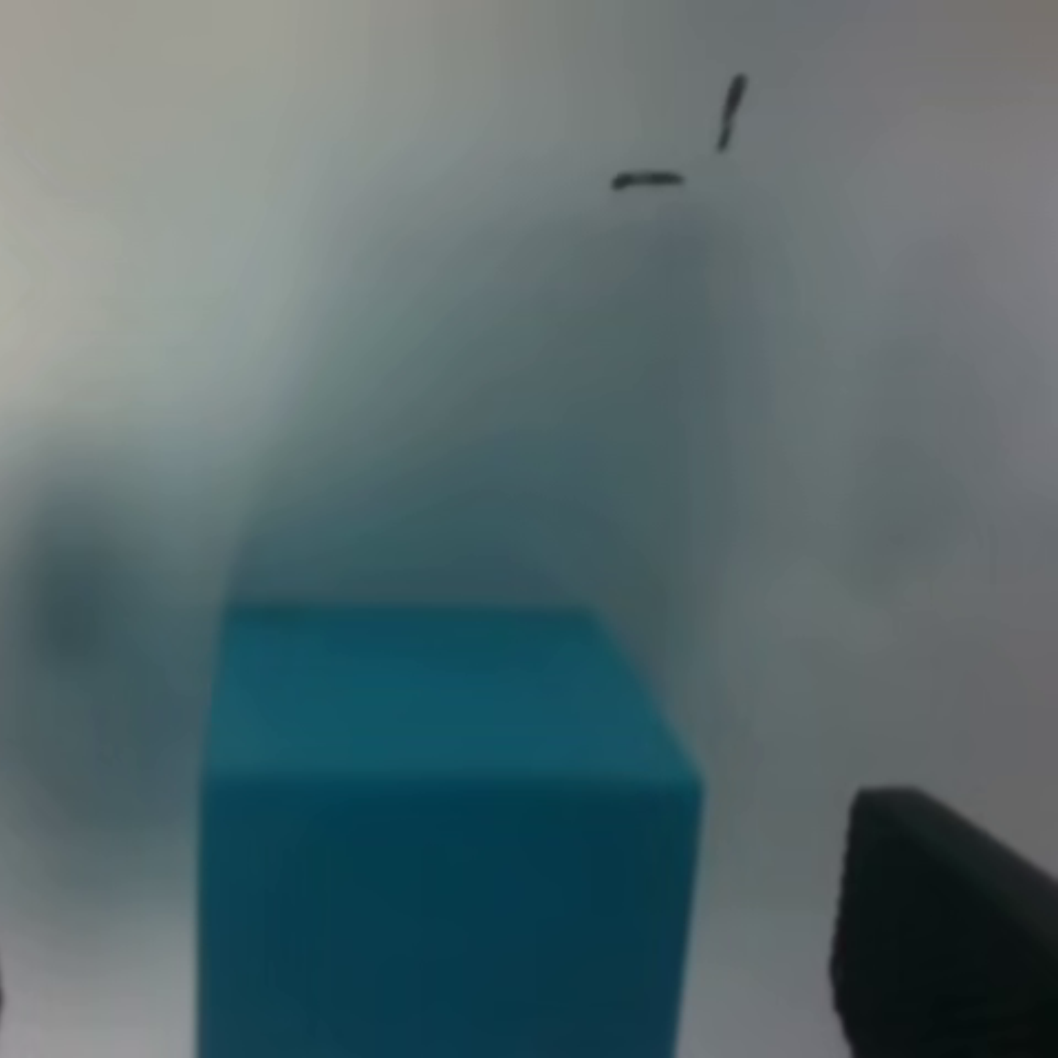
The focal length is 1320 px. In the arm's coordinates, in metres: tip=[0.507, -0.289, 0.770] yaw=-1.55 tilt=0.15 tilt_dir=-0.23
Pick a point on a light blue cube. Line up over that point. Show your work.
Light blue cube: pixel (441, 816)
Where the gripper would land: (399, 877)
Offset right in the picture ≈ 0.002 m
Offset up in the picture ≈ 0.011 m
Picture right, in the arm's axes = (cos(yaw), sin(yaw)) = (cos(-1.55), sin(-1.55)) = (0.021, -1.000)
Picture up, in the arm's axes = (-sin(yaw), cos(yaw)) = (1.000, 0.021)
Move = offset right × picture right + offset up × picture up = 0.002 × (0.021, -1.000) + 0.011 × (1.000, 0.021) = (0.011, -0.002) m
New position = tip + move = (0.507, -0.289) + (0.011, -0.002) = (0.518, -0.291) m
Distance to move = √(0.011² + (-0.002)²) = 0.011 m
Lined up to begin with (within 0.02 m)? 0.011 < 0.02, so yes
